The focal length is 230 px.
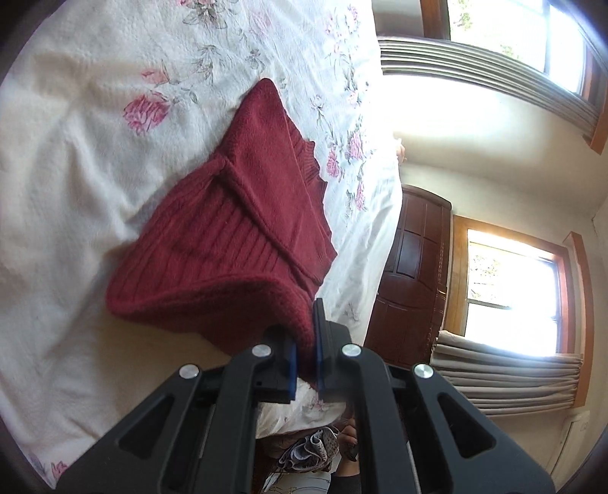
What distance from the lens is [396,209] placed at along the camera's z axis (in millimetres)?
1275

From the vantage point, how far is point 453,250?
4.862ft

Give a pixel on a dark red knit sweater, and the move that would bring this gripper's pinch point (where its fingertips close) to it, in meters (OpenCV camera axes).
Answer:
(243, 228), offset (-0.081, -0.063, 0.170)

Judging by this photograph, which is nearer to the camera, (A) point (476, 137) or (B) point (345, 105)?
(B) point (345, 105)

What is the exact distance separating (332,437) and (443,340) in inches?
31.06

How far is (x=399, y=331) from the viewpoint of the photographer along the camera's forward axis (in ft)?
3.931

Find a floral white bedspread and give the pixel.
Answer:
[95,171]

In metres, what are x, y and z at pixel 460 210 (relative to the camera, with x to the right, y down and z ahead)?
(1.305, -0.334, 1.635)

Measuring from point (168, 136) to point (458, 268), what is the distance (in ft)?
5.781

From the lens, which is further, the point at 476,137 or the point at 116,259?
the point at 476,137

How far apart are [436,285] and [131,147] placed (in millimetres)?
1574

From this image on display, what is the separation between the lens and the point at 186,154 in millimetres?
194

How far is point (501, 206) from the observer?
5.071 ft

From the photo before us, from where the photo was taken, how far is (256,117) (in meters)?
0.275

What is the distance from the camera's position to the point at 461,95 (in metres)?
1.149

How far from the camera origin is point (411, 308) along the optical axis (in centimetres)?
125.7

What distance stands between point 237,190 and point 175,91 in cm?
14.1

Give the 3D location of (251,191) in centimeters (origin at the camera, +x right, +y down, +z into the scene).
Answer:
(-7.0, -7.7, 29.5)

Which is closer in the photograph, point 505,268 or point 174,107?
point 174,107
